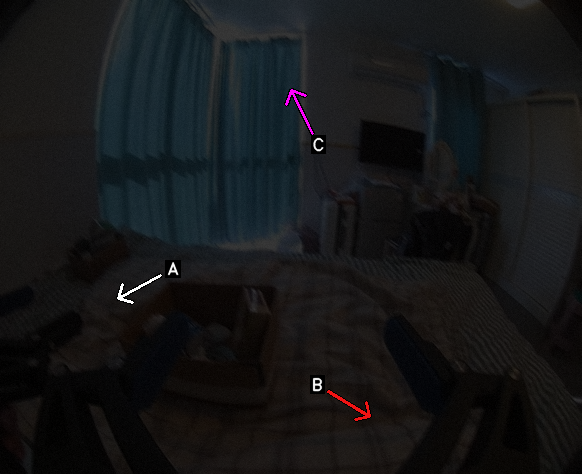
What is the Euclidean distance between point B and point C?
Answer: Around 2.63 metres.
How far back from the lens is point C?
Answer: Around 2.15 metres.
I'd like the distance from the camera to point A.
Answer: Around 0.45 metres.
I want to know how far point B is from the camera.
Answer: Around 0.26 metres.
